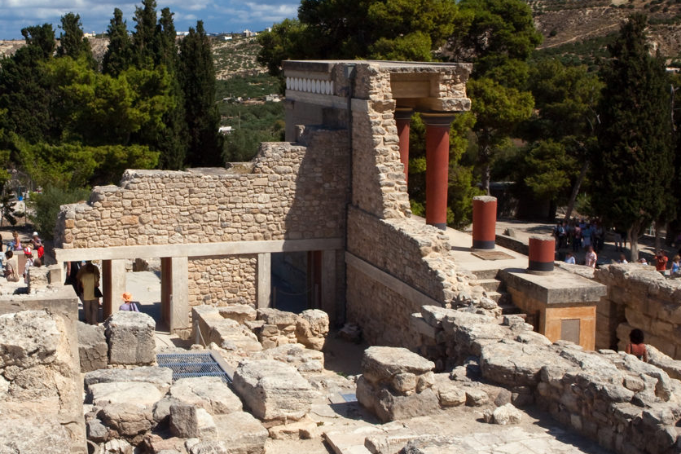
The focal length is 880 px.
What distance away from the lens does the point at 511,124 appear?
28.3 meters

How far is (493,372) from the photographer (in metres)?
10.4

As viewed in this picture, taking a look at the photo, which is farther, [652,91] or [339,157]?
[652,91]

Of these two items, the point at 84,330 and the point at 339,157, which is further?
the point at 339,157

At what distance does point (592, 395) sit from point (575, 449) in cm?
78

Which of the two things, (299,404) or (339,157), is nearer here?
(299,404)

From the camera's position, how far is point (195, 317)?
15307 millimetres

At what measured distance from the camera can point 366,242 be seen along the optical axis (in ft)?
54.6

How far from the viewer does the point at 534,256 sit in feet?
47.9

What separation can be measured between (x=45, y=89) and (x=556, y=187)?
69.5 ft

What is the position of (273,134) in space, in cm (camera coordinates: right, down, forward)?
(-346, -471, 4422)

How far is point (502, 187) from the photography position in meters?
35.5

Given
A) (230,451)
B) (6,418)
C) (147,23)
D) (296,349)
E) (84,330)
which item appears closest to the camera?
(6,418)

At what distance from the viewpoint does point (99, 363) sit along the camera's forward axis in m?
10.1

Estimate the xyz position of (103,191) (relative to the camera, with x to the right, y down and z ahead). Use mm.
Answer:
(-4473, -648, 16042)

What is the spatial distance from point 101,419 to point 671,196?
20.9m

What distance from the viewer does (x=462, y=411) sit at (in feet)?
32.3

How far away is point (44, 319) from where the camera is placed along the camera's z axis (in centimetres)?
447

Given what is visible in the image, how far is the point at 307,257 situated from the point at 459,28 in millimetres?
12230

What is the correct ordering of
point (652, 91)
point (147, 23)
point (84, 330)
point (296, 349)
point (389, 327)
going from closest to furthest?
point (84, 330) → point (296, 349) → point (389, 327) → point (652, 91) → point (147, 23)

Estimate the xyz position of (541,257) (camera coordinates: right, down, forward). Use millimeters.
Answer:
(3052, 437, 14536)

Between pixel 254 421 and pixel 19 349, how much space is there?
4.99 m

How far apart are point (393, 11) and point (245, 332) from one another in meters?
14.7
